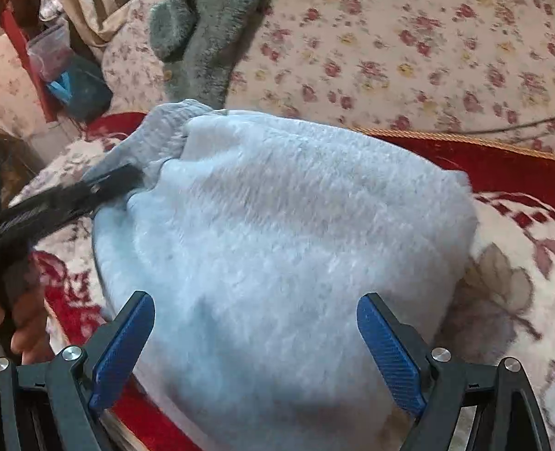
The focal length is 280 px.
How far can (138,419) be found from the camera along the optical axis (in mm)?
204

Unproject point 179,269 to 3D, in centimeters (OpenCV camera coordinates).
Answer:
(-5.4, 2.5, 14.7)

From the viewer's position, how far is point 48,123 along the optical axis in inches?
41.37

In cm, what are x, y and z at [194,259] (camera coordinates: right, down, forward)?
(-4.5, 1.9, 14.8)

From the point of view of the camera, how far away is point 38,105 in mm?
958

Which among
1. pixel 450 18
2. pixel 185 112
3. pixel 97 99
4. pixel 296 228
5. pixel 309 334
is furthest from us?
pixel 97 99

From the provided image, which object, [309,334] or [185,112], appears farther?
[185,112]

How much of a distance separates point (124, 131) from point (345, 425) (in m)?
0.734

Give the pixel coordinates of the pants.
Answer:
[282,245]

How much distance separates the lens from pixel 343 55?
1.241ft

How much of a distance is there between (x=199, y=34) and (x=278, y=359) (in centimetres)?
56.6

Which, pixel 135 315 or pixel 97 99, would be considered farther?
pixel 97 99

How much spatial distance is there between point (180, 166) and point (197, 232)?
5.5cm

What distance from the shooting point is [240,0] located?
0.385 metres

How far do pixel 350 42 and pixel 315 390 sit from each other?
44.9 cm

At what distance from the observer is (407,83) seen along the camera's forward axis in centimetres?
34.2

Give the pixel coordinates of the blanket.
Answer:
(535,291)

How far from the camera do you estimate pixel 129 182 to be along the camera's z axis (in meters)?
0.191

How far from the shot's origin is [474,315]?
0.177m
